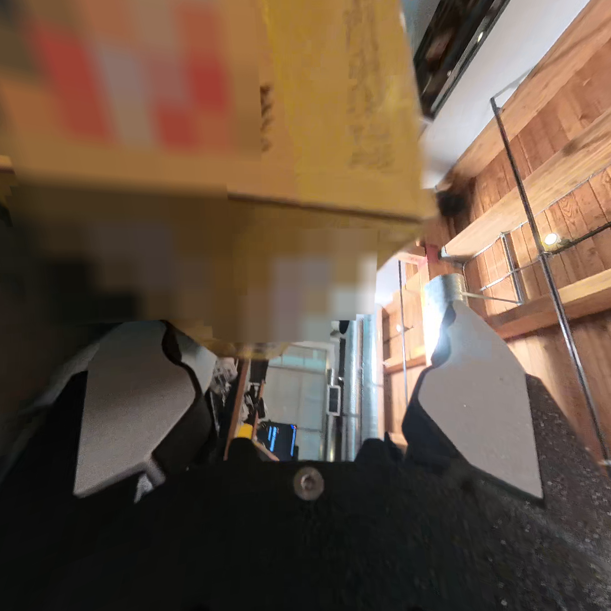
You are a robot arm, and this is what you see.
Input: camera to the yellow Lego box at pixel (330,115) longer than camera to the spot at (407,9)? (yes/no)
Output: No.
